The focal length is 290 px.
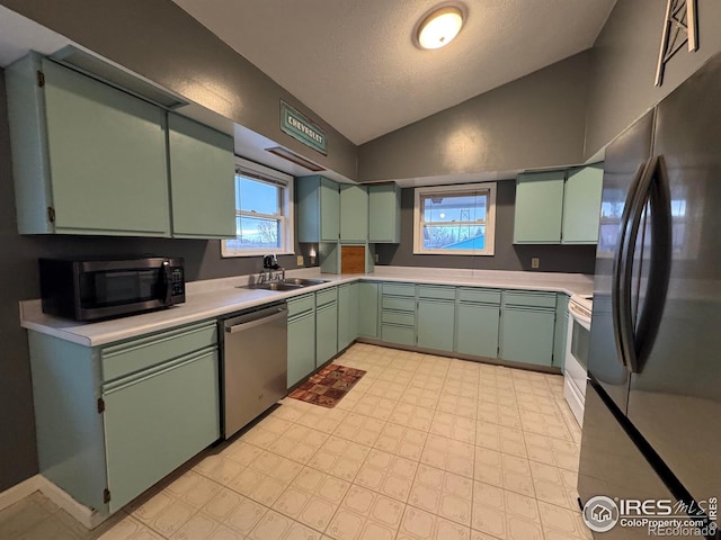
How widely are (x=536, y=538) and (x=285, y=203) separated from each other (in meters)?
3.33

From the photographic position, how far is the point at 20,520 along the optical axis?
1389 mm

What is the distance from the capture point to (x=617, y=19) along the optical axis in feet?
6.93

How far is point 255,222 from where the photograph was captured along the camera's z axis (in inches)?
119

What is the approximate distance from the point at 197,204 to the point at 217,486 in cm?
168

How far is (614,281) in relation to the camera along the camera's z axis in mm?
1014

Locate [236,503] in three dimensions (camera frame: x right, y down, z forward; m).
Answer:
(-0.63, 1.19, 1.49)

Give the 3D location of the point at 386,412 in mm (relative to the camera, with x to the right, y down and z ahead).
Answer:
(206, 1111, 2283)

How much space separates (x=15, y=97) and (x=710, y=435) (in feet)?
9.06

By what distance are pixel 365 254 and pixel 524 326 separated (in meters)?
2.03

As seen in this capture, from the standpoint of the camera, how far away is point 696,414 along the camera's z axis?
0.73 metres

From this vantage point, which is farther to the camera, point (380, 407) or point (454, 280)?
point (454, 280)

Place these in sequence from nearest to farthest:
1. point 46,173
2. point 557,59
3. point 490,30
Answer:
point 46,173 < point 490,30 < point 557,59

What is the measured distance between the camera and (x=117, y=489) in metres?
1.33

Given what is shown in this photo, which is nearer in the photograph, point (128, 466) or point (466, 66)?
point (128, 466)

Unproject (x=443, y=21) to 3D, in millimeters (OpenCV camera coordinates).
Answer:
(558, -1673, 1974)

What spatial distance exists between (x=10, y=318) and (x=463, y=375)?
3.24m

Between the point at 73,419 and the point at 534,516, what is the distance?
223cm

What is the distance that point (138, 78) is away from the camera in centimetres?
144

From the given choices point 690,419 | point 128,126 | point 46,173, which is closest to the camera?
point 690,419

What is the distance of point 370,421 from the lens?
217 centimetres

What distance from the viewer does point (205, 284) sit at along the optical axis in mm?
2383
